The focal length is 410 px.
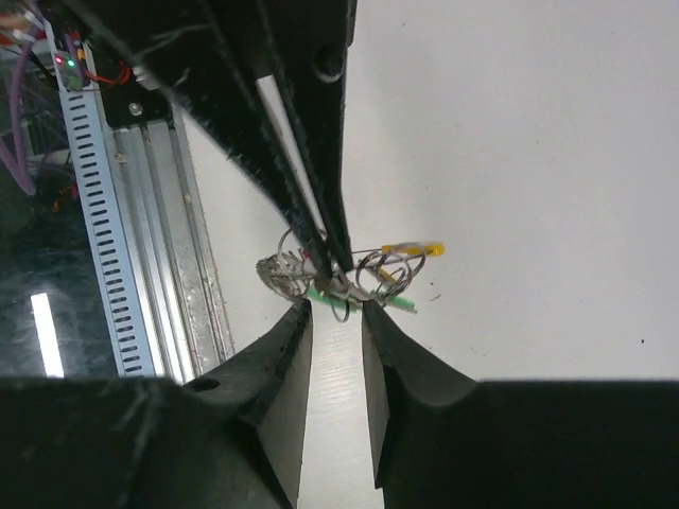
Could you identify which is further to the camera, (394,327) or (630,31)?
(630,31)

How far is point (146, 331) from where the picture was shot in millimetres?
449

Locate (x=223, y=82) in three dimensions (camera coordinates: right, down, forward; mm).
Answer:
(-27, -40, 93)

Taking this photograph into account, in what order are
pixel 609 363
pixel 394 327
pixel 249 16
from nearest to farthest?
1. pixel 249 16
2. pixel 394 327
3. pixel 609 363

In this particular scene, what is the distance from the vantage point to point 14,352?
0.440 m

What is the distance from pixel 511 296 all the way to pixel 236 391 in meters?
0.460

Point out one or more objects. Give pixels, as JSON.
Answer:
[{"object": "coil", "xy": [281, 274]}]

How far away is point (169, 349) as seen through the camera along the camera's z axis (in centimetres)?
44.9

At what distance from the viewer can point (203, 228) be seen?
0.457 meters

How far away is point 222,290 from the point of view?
17.84 inches

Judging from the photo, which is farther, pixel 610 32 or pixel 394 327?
pixel 610 32

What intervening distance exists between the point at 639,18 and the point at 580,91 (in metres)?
0.120

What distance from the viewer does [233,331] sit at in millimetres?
453

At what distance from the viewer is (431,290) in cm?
46.9

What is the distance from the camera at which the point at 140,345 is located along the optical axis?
0.448 meters

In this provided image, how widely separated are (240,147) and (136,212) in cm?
40.0

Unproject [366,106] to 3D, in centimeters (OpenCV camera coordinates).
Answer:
(2.9, -17.3, 47.3)

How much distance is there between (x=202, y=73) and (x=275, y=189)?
3.7cm
